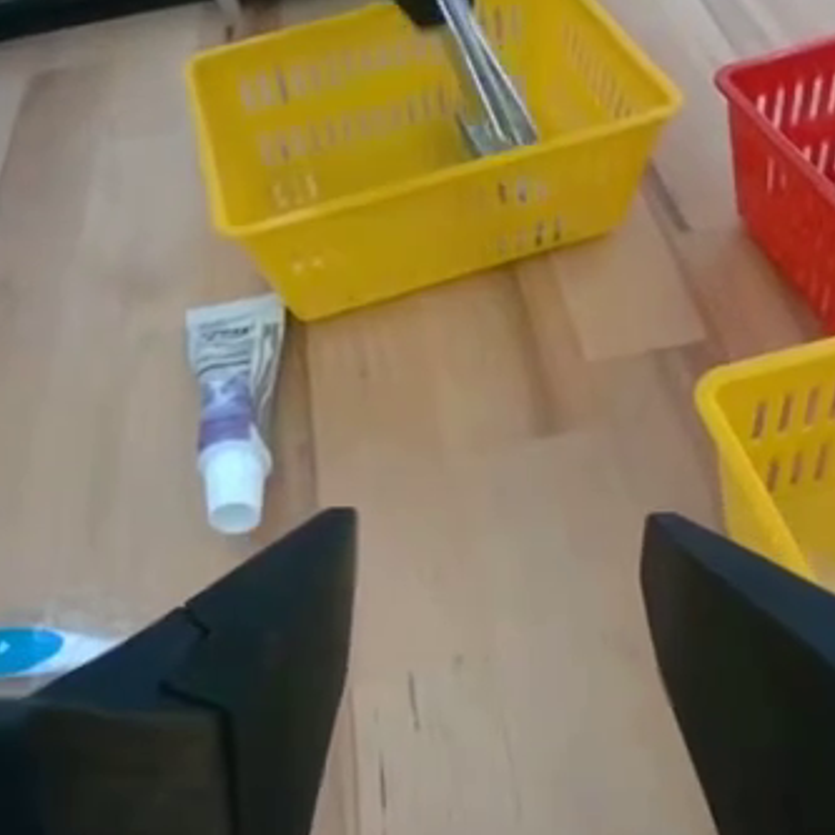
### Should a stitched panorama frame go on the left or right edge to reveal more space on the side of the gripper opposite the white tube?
right

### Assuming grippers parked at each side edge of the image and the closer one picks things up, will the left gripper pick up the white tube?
yes

